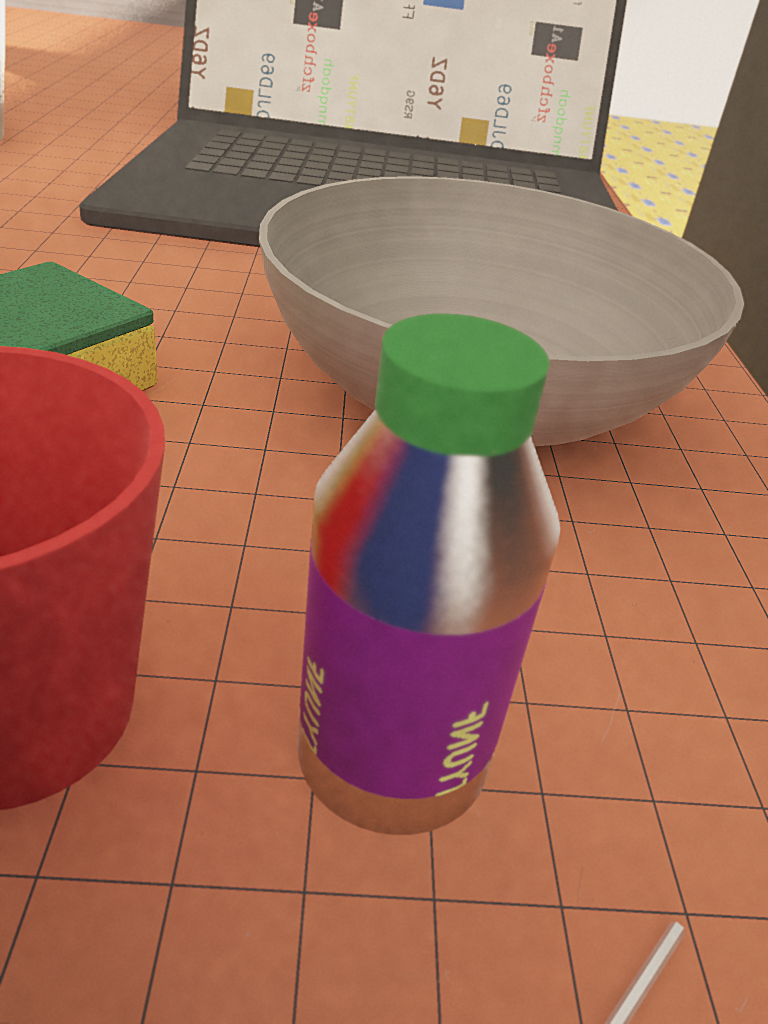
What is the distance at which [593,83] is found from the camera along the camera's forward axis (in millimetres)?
653

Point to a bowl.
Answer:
[504, 276]

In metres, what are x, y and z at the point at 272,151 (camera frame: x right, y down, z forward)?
(-0.083, -0.267, 0.609)

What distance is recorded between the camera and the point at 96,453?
0.201 metres

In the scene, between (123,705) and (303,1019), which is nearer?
(303,1019)

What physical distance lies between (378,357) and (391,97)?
0.473 meters

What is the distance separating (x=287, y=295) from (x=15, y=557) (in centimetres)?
17.9

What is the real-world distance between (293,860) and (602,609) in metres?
0.130

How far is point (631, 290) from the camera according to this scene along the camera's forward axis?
1.281 feet

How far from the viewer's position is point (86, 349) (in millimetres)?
311

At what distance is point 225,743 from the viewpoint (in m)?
0.211

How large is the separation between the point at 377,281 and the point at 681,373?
17.2 cm

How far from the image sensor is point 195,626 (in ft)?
0.796

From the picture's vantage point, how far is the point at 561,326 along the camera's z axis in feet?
1.330

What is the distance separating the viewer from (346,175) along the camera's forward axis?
0.580 metres

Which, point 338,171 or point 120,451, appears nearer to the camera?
point 120,451

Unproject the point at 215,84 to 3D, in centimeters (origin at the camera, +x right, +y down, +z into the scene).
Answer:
(-13.4, -34.0, 65.5)

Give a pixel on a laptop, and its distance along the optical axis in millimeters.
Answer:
(369, 106), 657 millimeters

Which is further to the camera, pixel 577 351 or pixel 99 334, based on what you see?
pixel 577 351
